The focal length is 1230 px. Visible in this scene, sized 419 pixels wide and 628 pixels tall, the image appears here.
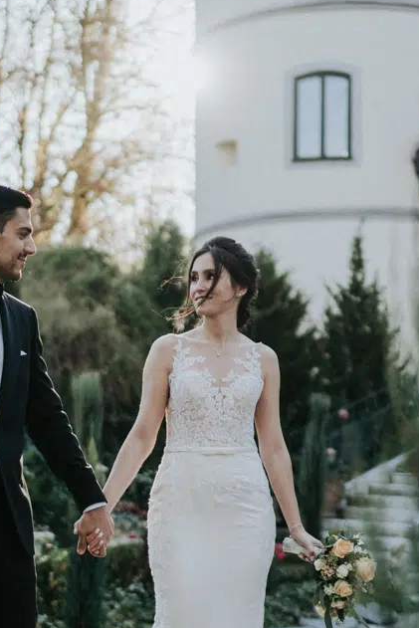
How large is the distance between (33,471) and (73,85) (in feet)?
52.4

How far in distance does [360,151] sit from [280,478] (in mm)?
15964

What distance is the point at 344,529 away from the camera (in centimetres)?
509

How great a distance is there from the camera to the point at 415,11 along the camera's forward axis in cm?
2092

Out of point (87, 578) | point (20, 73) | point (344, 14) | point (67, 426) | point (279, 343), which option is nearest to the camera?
point (67, 426)

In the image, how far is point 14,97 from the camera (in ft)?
82.3

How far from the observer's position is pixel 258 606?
4923 mm

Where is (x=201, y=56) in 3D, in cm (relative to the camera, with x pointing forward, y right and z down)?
(2238, -15, -468)

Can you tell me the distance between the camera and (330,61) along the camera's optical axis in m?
20.7

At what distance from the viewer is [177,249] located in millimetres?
20071

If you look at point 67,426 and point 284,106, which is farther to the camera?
point 284,106

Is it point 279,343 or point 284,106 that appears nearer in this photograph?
point 279,343

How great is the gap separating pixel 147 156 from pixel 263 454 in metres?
21.0

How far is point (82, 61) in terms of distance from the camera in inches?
998

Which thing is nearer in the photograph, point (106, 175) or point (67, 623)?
point (67, 623)

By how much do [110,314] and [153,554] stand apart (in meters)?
13.1

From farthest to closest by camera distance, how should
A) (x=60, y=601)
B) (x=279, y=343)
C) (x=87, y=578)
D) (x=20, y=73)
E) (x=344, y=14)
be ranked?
(x=20, y=73)
(x=344, y=14)
(x=279, y=343)
(x=60, y=601)
(x=87, y=578)

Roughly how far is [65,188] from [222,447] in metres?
21.1

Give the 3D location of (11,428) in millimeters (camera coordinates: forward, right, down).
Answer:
(4218, -681, 394)

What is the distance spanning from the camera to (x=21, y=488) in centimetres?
424

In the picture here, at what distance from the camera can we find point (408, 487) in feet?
6.51

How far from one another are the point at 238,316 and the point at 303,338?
12.1m

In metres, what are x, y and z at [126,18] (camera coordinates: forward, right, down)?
(25.88, -1.74, -6.22)
